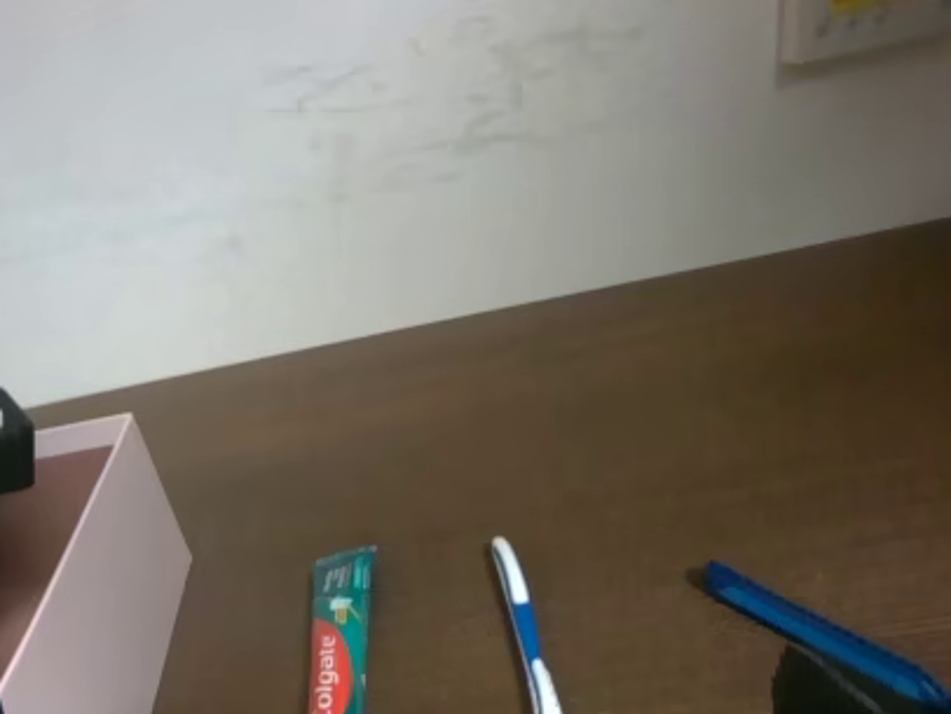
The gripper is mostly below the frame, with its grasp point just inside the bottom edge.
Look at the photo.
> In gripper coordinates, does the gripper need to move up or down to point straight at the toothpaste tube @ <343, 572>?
down
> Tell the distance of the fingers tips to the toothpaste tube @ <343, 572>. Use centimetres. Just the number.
26.7
